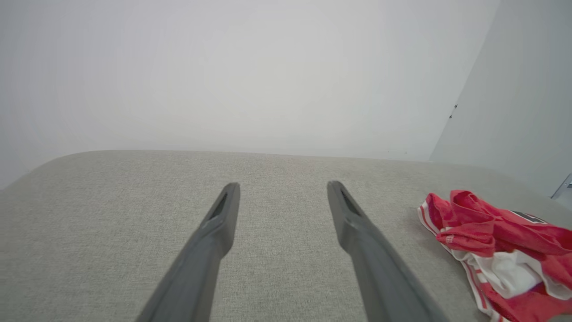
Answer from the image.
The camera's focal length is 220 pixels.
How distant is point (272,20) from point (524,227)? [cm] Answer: Close to 56.0 centimetres.
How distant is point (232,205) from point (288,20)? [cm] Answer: Close to 54.3 centimetres.
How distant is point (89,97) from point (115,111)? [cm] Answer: Close to 6.2 centimetres.
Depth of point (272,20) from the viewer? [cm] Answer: Around 50.7 centimetres.
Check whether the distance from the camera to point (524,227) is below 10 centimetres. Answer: no
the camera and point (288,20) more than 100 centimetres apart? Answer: no
